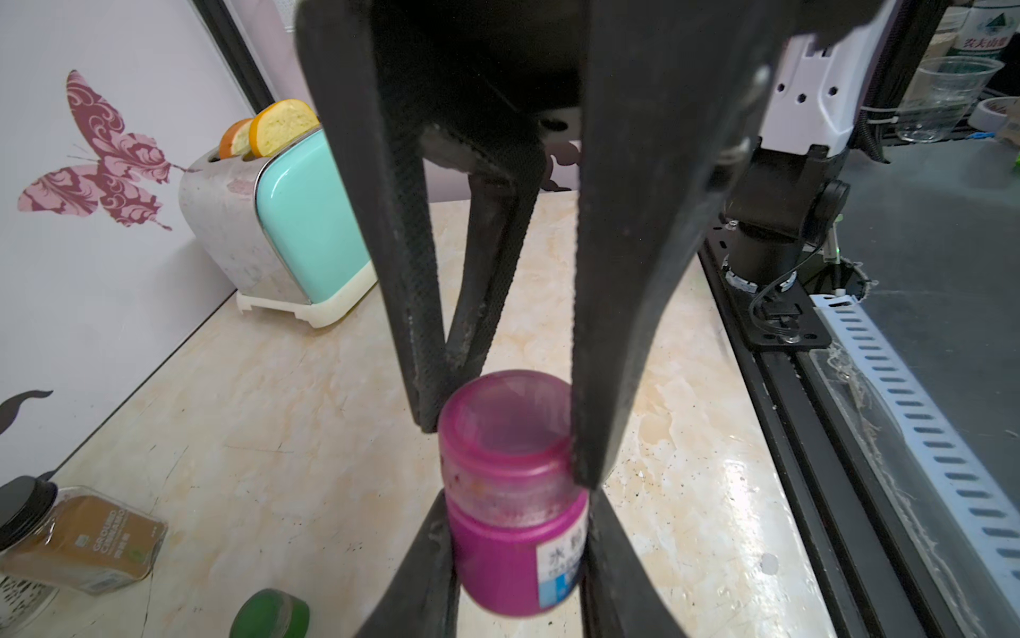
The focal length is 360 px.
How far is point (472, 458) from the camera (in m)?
0.067
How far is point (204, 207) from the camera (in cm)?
41.0
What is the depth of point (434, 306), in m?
0.076
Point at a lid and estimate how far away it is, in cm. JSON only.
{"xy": [504, 430], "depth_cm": 7.2}
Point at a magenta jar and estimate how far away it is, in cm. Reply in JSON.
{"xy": [507, 569], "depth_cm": 6.8}
